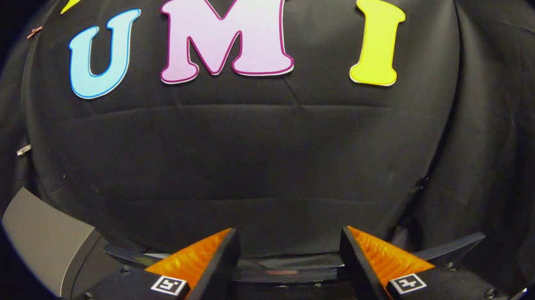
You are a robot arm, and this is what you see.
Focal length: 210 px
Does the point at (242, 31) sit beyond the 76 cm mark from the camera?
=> no
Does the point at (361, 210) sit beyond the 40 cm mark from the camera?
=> yes
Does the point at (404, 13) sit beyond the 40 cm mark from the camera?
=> yes
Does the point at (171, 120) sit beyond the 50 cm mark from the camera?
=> yes
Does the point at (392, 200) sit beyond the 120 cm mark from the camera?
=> no
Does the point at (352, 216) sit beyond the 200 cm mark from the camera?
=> no
